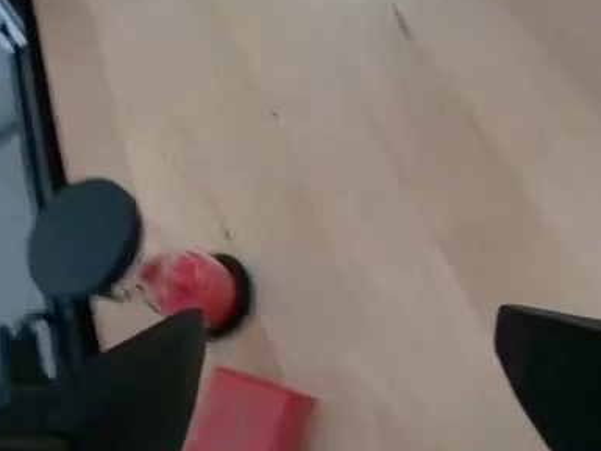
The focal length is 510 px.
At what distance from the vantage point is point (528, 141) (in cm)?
24.1

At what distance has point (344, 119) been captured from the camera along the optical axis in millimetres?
281

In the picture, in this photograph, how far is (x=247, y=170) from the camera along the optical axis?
291 millimetres

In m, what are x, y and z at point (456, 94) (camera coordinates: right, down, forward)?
(0.080, -0.067, 0.263)

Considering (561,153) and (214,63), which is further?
(214,63)

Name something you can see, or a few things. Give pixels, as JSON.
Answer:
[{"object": "timer", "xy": [147, 270]}]

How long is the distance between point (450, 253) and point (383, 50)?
12.6cm

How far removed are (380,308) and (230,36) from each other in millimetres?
206

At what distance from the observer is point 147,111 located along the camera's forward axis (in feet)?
1.107

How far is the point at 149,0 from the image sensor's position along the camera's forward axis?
377 millimetres

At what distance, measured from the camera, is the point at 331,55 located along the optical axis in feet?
0.984

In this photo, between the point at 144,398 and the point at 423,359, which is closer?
the point at 144,398

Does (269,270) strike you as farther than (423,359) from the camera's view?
Yes

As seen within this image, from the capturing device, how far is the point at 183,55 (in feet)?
1.128

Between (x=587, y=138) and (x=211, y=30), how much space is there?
23.8 centimetres

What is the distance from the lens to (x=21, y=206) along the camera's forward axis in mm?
346

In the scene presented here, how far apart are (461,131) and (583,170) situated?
59 mm

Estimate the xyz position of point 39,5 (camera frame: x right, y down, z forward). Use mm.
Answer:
(-215, -181, 427)
